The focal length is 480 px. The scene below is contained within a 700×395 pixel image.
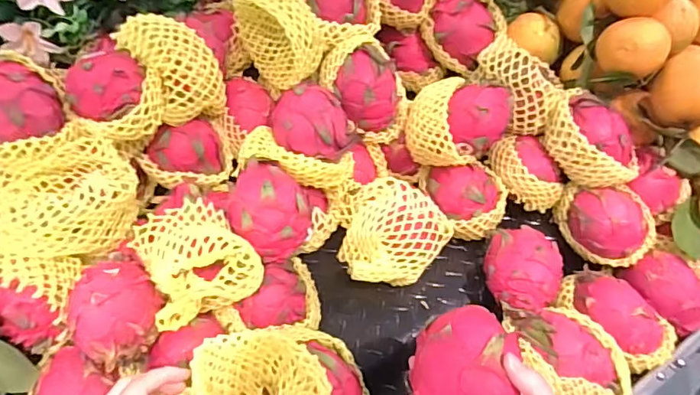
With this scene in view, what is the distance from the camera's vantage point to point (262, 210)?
49.1 cm

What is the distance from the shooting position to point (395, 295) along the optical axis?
0.596m

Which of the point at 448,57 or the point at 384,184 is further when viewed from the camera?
the point at 448,57

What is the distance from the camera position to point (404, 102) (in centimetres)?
63.6

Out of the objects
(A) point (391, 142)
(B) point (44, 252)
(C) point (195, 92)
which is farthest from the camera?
(A) point (391, 142)

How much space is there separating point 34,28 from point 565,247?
706 mm

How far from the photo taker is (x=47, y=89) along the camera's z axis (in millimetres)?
506

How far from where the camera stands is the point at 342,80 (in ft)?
1.937

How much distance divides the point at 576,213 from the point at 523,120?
0.446 feet

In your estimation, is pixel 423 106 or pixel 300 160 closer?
pixel 300 160

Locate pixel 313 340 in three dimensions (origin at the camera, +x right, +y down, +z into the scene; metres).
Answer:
(-0.037, 0.144, 0.488)

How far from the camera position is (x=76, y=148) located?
48.5cm

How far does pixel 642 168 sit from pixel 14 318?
2.397 feet

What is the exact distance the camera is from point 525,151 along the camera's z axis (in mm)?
634

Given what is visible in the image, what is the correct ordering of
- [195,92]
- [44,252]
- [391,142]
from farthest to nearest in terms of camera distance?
[391,142] > [195,92] > [44,252]

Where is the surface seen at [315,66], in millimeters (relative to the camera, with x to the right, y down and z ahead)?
(-43, -165, 605)

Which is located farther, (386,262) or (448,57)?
(448,57)

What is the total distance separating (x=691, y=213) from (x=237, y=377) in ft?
1.962

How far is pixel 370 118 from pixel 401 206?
123mm

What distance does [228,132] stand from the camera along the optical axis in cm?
61.1

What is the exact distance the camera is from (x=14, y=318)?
1.487 ft

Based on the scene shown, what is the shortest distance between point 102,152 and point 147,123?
60 mm

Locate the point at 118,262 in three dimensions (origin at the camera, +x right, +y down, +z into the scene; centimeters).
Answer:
(-22.8, 6.4, 47.4)
